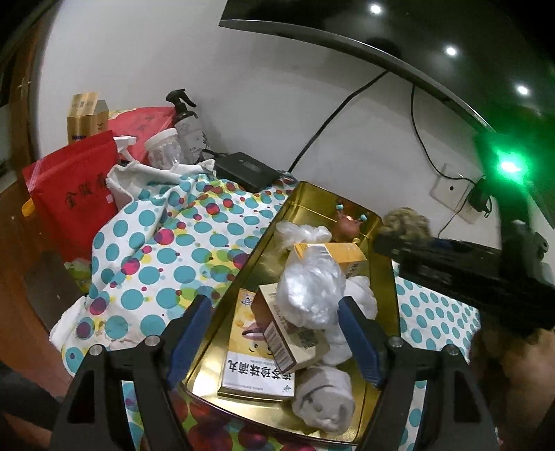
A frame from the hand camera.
1. What's the camera's distance to the point at (239, 301)?
6.5 inches
2. Is the point at (292, 168) farther from the camera than the point at (278, 313)? Yes or no?
Yes
3. How far into the scene is the point at (321, 324), counting from the camera?
4.4 inches
4. distance from the point at (278, 313) to the point at (360, 122)?
15.3 inches
5. Which has the larger depth value, the point at (212, 263) or the point at (300, 172)?
The point at (300, 172)
6. Report the depth value at the point at (360, 122).
13.7 inches
7. Please compute the straight-line distance between the point at (239, 301) and the point at (212, 263).
3.4 inches
